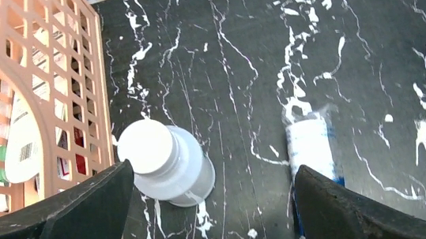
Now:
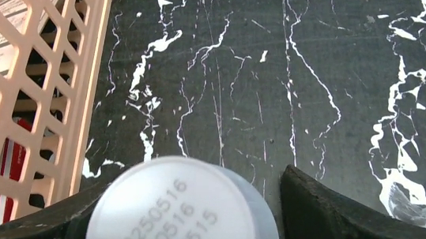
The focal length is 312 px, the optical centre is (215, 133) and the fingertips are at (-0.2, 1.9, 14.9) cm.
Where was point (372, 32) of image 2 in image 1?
[271, 15]
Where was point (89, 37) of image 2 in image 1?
[95, 61]
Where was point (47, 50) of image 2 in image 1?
[77, 76]
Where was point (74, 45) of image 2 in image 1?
[87, 68]
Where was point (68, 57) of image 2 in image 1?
[87, 76]
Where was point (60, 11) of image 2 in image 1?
[76, 51]
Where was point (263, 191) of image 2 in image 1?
[219, 127]
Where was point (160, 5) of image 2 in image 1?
[133, 28]
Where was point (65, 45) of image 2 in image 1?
[84, 70]
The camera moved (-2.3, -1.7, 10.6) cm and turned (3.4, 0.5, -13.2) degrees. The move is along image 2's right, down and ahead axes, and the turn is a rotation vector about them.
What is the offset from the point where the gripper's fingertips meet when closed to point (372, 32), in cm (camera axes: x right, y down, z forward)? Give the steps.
Same point in image 1: (271, 15)
Lens distortion: small
Without the rotation = (271, 15) rotated by (-3.4, -0.5, 13.2) degrees = (290, 51)
Shift in x = 290 - 372 = -82 px
Pixels from centre = 290 - 215 = 75 px
Depth = (focal length * move right - pixels from centre * move ahead) / shift = (312 * (-2.3) - 75 * 10.6) / (-82) = (-717.6 - 795) / (-82) = -1512.6 / (-82) = 18.4 cm
Right of the camera ~ 9.4 cm
Down from the camera ~ -6.1 cm
Offset = (right, down, depth) - fingertips = (9.4, -6.1, 18.4) - (-0.2, 1.9, 14.9) = (9.6, -8.0, 3.5) cm
Would closing now pinch that exact spot? no
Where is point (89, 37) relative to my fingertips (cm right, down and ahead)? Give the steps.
Same point in image 1: (95, 61)
Lens distortion: small
Without the rotation = (95, 61) rotated by (-3.4, -0.5, 13.2) degrees = (111, 55)
Shift in x = 111 - 89 = 22 px
Pixels from centre = 111 - 215 = -104 px
Depth = (focal length * move right - pixels from centre * move ahead) / shift = (312 * (-2.3) - (-104) * 10.6) / 22 = (-717.6 - (-1102.4)) / 22 = 384.8 / 22 = 17.5 cm
Right of the camera ~ -7.1 cm
Down from the camera ~ -5.5 cm
Offset = (right, down, depth) - fingertips = (-7.1, -5.5, 17.5) - (-0.2, 1.9, 14.9) = (-6.9, -7.4, 2.6) cm
Would closing now pinch that exact spot? no
